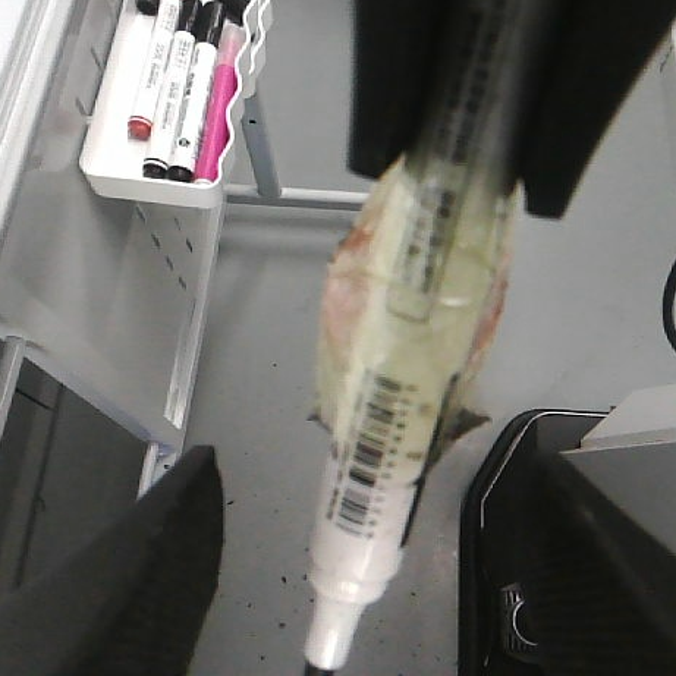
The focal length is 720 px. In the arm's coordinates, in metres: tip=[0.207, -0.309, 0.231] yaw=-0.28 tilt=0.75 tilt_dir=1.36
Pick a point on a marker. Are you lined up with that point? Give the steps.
Marker: at (389, 469)
Where the gripper would land if it went straight down: (372, 500)
Gap right in the picture: about 0.003 m
Gap up in the picture: about 0.002 m
Picture right, in the arm's axes = (cos(yaw), sin(yaw)) = (cos(-0.28), sin(-0.28)) = (0.961, -0.276)
Picture up, in the arm's axes = (-sin(yaw), cos(yaw)) = (0.276, 0.961)
Move = gap right * picture right + gap up * picture up = 0.003 * (0.961, -0.276) + 0.002 * (0.276, 0.961) = (0.003, 0.001) m
New position = tip + move = (0.207, -0.309) + (0.003, 0.001) = (0.210, -0.308) m
Length of the move = sqrt(0.003^2 + 0.001^2) = 0.003 m
Lined up (within 0.02 m)? 0.003 < 0.02, so yes
